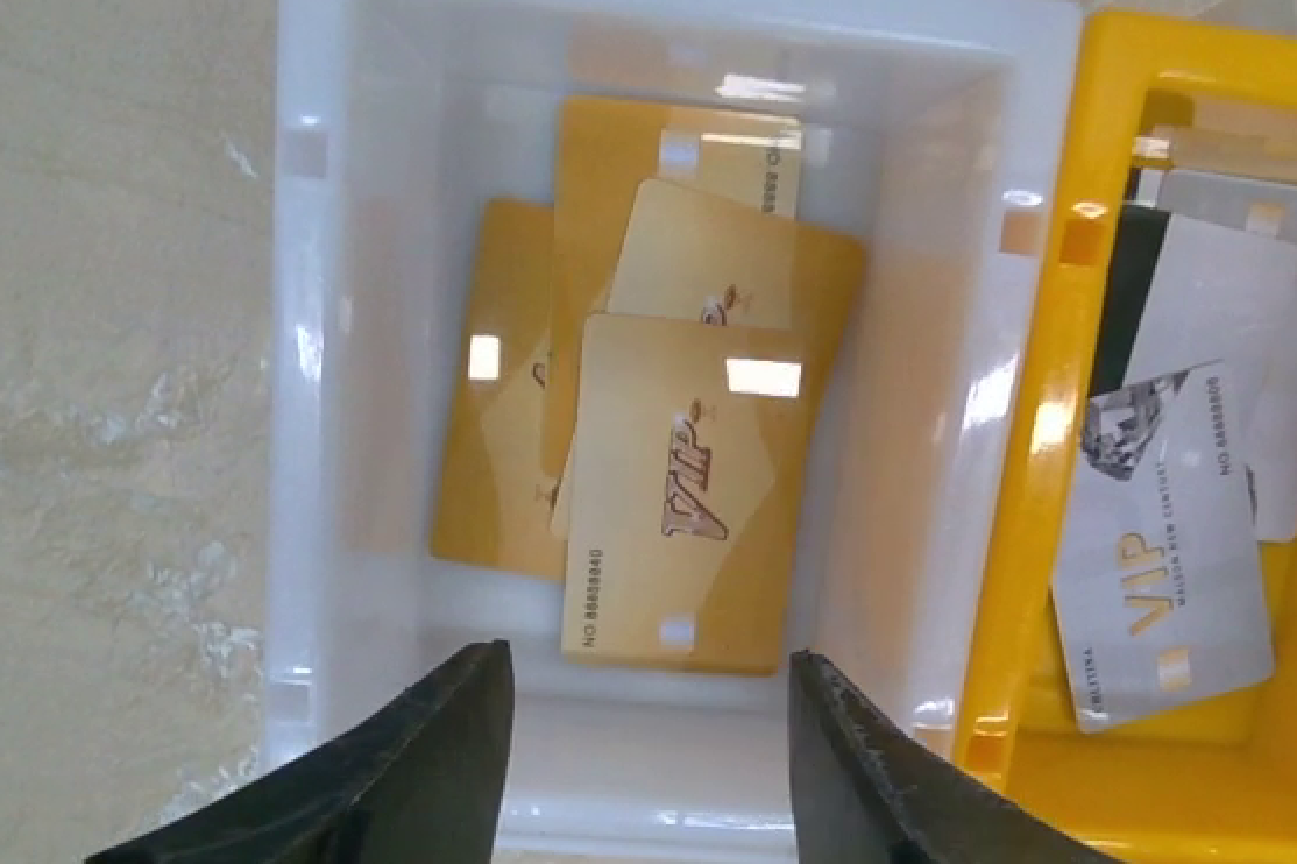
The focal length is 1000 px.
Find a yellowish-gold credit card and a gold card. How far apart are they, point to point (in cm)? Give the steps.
Yellowish-gold credit card: at (723, 152), depth: about 22.1 cm
Gold card: at (702, 397), depth: about 23.4 cm
Gap across the image: about 5.3 cm
Depth gap = 23.4 - 22.1 = 1.3 cm
Total distance = sqrt(gap across the image^2 + depth gap^2) = sqrt(5.3^2 + 1.3^2) = 5.5 cm
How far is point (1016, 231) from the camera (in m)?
0.16
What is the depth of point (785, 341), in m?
0.23
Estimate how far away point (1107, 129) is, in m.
0.15
